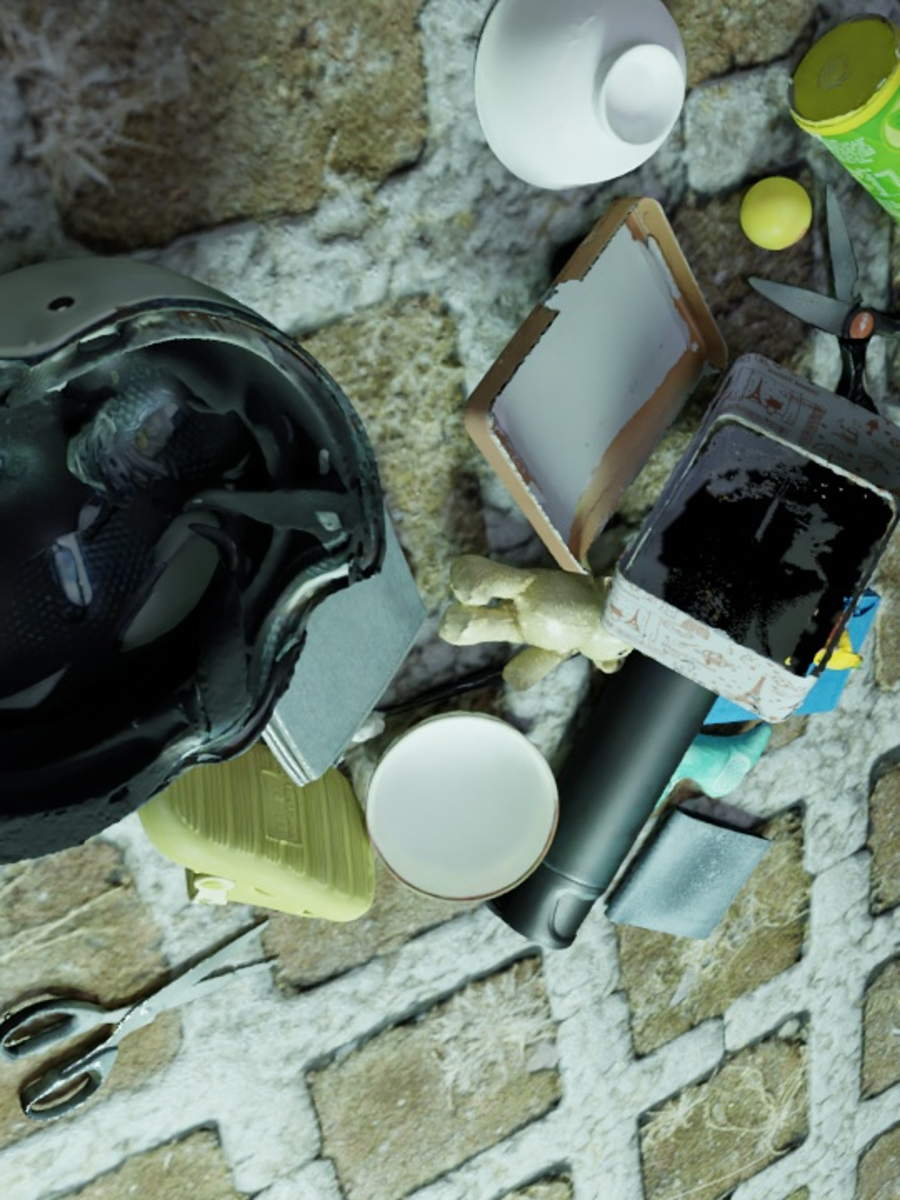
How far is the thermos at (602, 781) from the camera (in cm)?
99.1
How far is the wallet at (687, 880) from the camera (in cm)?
113.1
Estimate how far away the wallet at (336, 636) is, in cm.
81.8
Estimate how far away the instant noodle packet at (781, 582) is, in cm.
95.7
